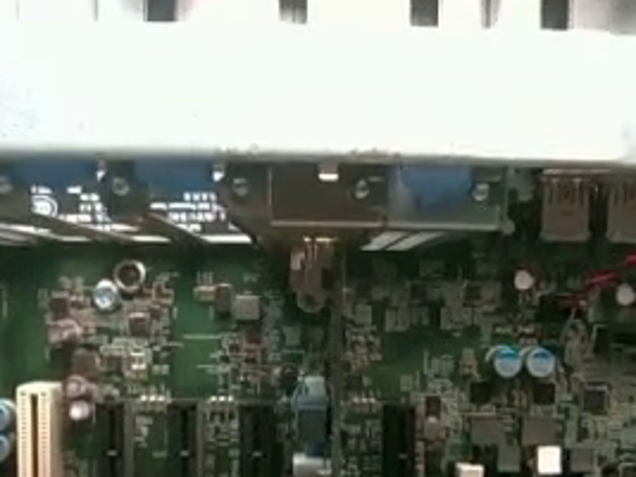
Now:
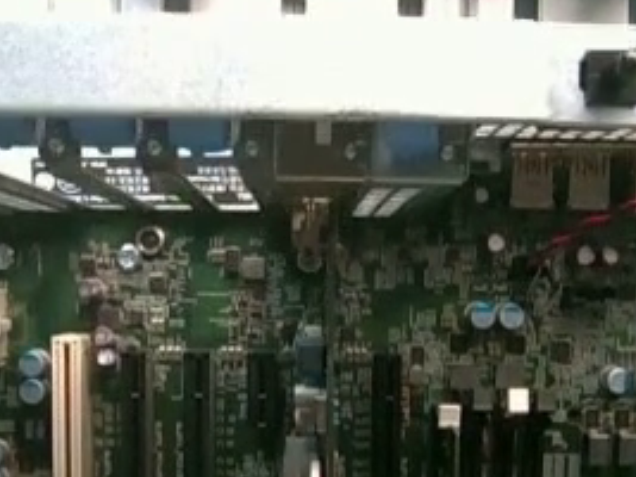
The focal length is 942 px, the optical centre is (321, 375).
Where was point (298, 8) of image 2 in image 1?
[299, 12]
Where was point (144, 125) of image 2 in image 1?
[106, 166]
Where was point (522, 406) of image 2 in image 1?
[554, 467]
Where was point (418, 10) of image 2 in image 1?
[432, 16]
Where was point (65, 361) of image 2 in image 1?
[32, 415]
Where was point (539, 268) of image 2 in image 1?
[573, 309]
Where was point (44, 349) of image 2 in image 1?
[9, 400]
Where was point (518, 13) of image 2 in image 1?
[545, 18]
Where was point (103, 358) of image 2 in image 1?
[76, 411]
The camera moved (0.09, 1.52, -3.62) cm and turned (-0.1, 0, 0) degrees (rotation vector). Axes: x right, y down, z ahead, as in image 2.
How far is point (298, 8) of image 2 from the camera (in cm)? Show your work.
Match in image 1: (299, 12)
Lens distortion: small
Without the rotation = (299, 12) rotated by (0.1, 0, 0) degrees = (299, 10)
Parallax in y = 10 − 8 = 2 px, too small to triangulate
Estimated depth ≈ 31.8 cm
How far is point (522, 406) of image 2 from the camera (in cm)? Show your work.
Match in image 1: (554, 467)
Lens distortion: small
Without the rotation = (554, 467) rotated by (0.1, 0, 0) degrees = (554, 465)
Parallax in y = 465 − 406 = 59 px
Pixels from centre = 465 − 375 = 90 px
Depth = (focal length × move down − pixels from centre × move ahead) ÷ parallax = (942 × 1.52 − 90 × (-3.62)) ÷ 59 = (1431.84 − (-325.8)) ÷ 59 = 1757.64 ÷ 59 = 29.8 cm
